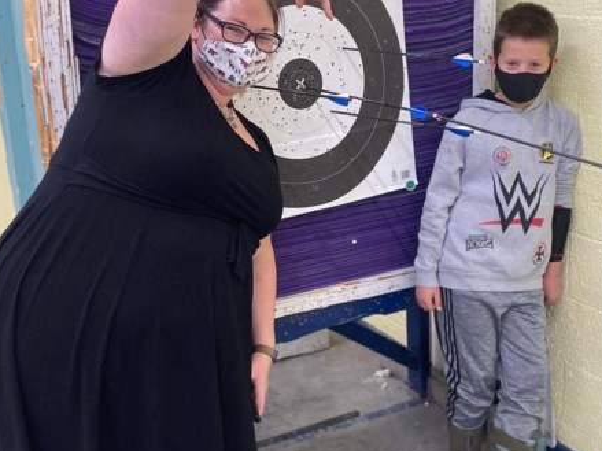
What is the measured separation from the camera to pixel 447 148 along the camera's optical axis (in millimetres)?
2039

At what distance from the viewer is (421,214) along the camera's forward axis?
215 cm

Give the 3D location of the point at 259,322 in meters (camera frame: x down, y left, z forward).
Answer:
(0.18, 0.07, 1.76)

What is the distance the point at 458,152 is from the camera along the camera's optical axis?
2025mm

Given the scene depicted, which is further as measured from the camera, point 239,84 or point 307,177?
point 307,177

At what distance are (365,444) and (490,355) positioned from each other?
0.59 m

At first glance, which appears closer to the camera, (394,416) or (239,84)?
(239,84)

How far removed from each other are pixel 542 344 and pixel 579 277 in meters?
0.19

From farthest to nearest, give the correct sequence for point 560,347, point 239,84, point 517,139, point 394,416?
1. point 394,416
2. point 560,347
3. point 517,139
4. point 239,84

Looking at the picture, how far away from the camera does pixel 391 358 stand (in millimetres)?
2958

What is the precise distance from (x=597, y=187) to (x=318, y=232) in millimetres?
621

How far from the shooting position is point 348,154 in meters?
2.03

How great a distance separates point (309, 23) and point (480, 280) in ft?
2.12

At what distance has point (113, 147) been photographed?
1.43 m

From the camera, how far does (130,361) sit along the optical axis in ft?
4.94

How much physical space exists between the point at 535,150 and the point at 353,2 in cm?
49

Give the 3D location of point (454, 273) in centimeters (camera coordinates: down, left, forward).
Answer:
(10, -33, 208)

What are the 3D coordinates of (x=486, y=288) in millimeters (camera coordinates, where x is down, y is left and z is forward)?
(136, -397, 2049)

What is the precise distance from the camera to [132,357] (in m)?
1.50

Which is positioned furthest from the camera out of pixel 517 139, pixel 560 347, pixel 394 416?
pixel 394 416

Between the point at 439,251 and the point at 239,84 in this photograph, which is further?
the point at 439,251

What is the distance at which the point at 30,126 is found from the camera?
5.70 feet

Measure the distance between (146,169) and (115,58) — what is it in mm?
163
